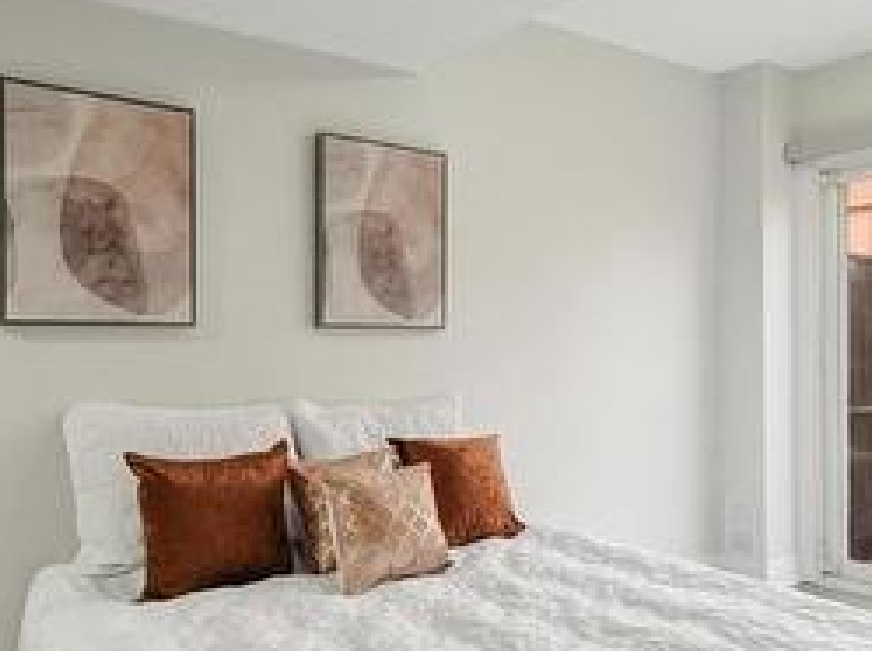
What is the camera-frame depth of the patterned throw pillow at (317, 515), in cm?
229.9
